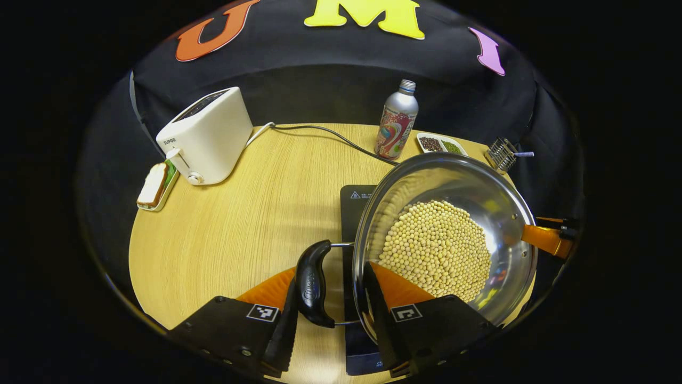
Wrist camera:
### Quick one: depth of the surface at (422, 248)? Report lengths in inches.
It's 6.7 inches away.

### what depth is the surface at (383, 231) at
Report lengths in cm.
Approximately 17.5 centimeters.

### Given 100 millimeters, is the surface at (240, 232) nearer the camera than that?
No.

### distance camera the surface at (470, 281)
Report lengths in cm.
14.1 centimeters.

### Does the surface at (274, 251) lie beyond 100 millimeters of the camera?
Yes.

